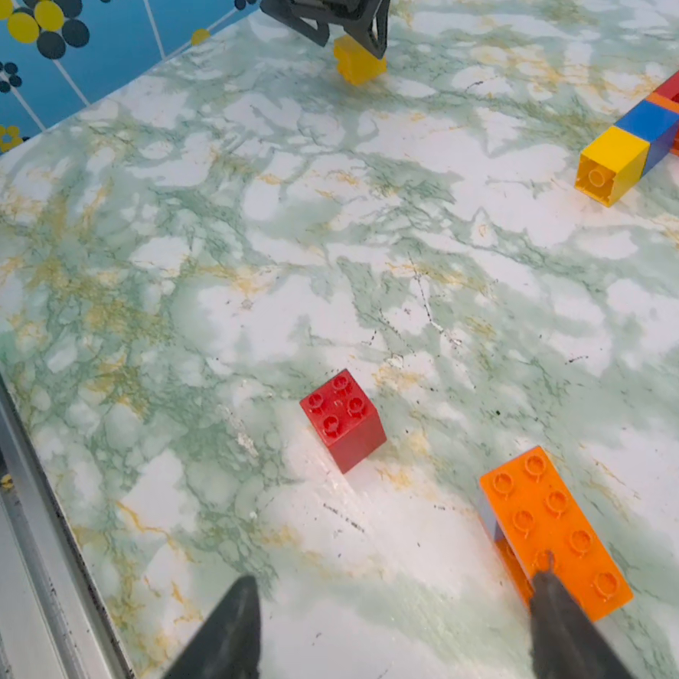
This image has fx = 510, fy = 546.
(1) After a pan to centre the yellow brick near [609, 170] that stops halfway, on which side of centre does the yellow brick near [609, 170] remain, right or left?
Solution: Right
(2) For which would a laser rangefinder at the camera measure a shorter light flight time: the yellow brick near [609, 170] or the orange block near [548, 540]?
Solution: The orange block
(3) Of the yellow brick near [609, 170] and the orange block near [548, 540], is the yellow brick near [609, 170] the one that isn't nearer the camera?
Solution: Yes
